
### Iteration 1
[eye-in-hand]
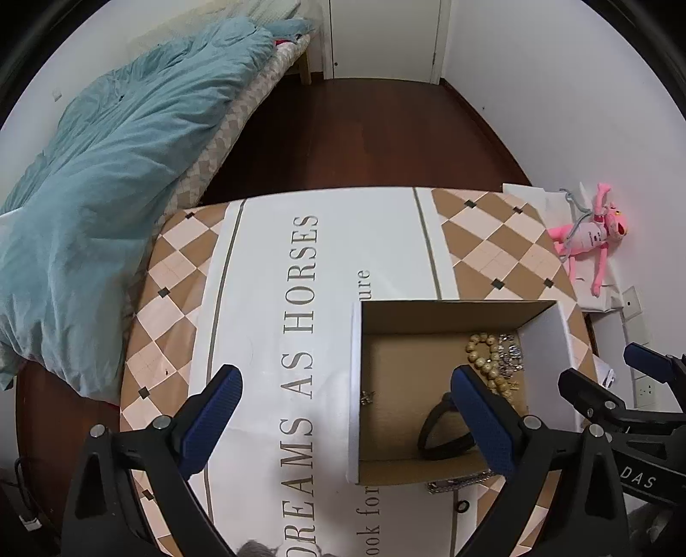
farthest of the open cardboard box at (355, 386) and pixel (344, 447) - Pixel (344, 447).
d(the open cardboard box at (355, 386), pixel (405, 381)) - 0.084 meters.

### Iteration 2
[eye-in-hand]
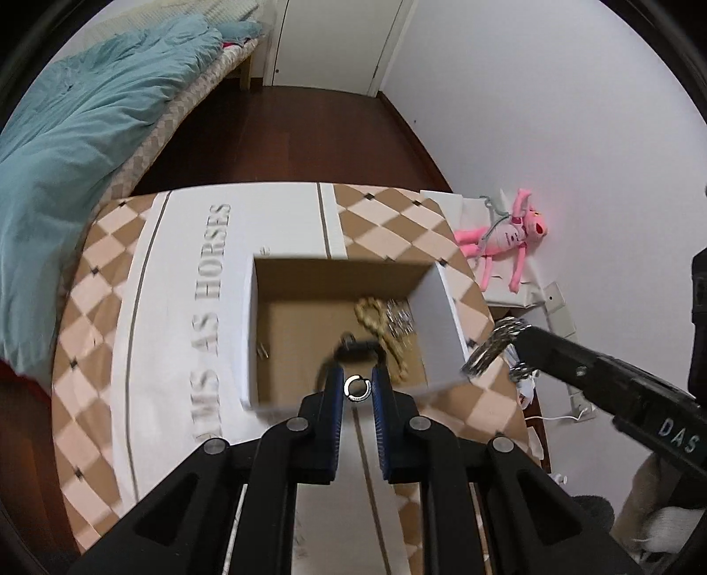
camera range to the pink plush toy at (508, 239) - 0.736 meters.

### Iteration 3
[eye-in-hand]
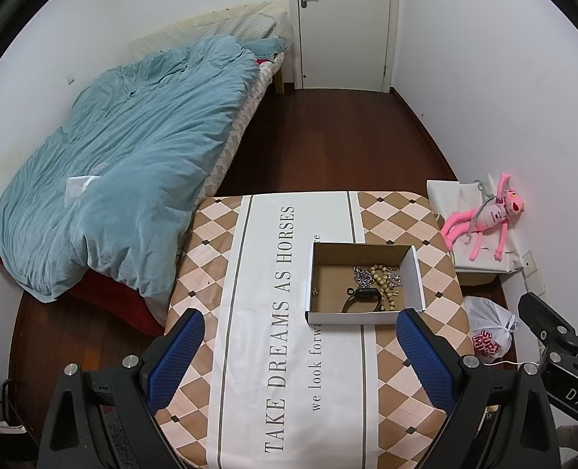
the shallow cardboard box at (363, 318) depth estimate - 0.345 meters.
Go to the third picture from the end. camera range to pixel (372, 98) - 1.388 meters.
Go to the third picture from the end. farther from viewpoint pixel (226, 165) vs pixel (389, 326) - Pixel (226, 165).
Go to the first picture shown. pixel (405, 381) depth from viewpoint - 0.217 meters.
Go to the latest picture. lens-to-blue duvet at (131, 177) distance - 0.416 meters.
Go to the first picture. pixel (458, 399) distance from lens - 0.101 meters.
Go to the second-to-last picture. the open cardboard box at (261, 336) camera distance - 0.252 meters.
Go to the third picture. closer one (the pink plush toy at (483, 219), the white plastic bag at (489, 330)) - The white plastic bag.
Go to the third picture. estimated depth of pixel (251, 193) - 1.233 meters.
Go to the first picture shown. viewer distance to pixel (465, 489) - 0.168 meters.
